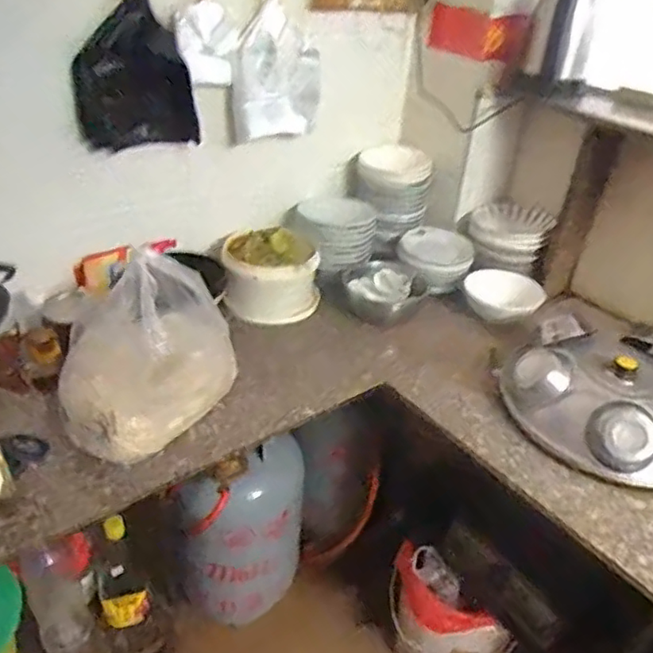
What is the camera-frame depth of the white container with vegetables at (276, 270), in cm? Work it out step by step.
Edge pixels: (220, 259), (320, 259)
Real size across the view ≈ 21.9 cm
Size in the image = 320 - 220 = 100 px
Focal length ≈ 620 px
Distance = focal length × real size / size in the image = 620 × 21.9 / 100 = 135.8 cm
